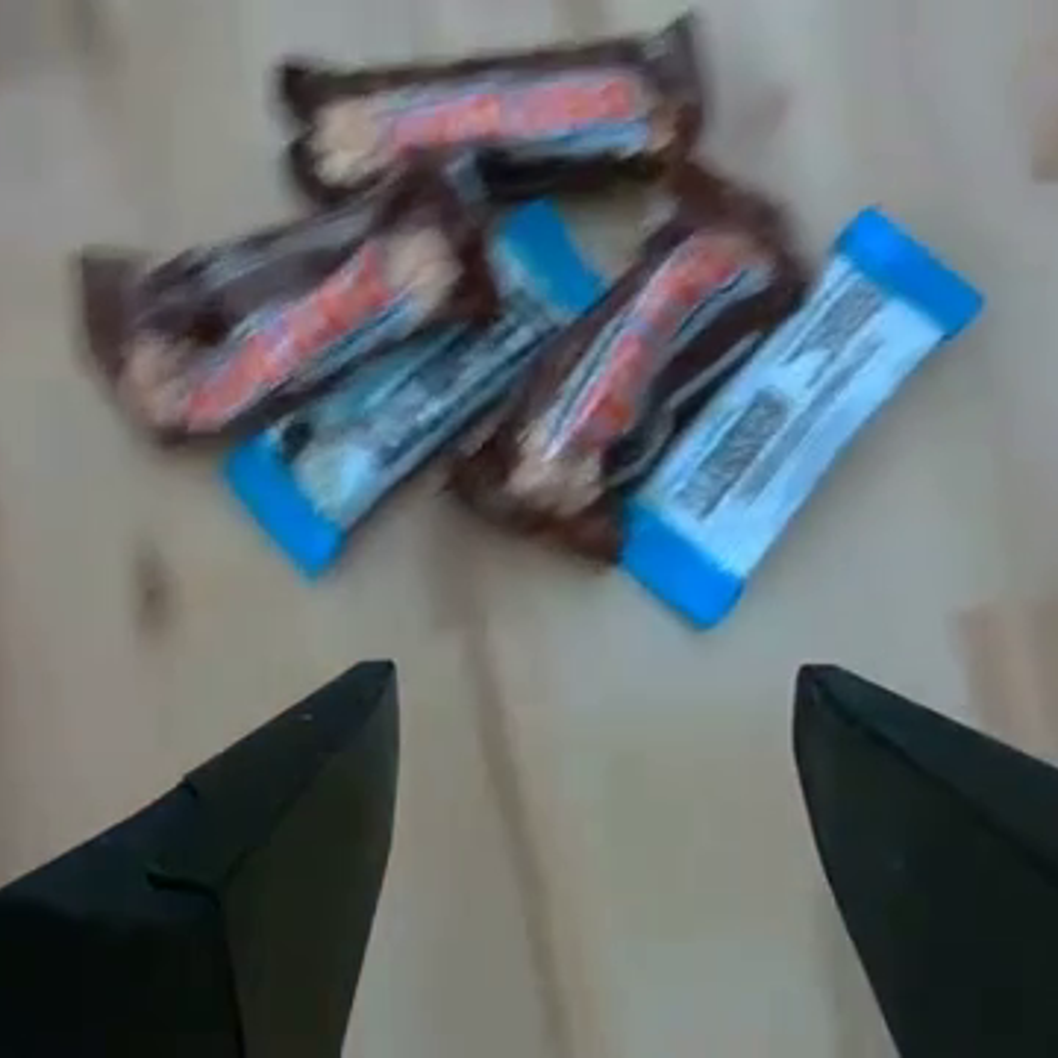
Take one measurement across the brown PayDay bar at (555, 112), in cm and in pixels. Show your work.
Physical size ≈ 9.4 cm
Opposite edges: (295, 141), (704, 96)
Size in the image = √((704 − 295)² + (141 − 96)²) = 411 px
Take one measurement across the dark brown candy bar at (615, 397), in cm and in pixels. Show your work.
Physical size ≈ 9.1 cm
Opposite edges: (521, 528), (760, 197)
Size in the image = √((760 − 521)² + (528 − 197)²) = 408 px
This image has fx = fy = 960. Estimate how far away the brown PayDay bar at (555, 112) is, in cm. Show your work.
Distance from the camera = focal length × physical size / size in the image = 960 × 9.4 / 411 = 22.0 cm
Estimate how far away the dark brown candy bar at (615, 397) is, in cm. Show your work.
Distance from the camera = focal length × physical size / size in the image = 960 × 9.1 / 408 = 21.4 cm
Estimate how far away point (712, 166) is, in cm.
22.1
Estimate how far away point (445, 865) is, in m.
0.200
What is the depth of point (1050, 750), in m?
0.199
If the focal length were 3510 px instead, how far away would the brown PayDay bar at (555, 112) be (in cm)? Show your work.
Distance from the camera = focal length × physical size / size in the image = 3510 × 9.4 / 411 = 80.3 cm
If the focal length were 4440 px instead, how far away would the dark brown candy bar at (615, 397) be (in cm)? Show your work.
Distance from the camera = focal length × physical size / size in the image = 4440 × 9.1 / 408 = 99.0 cm
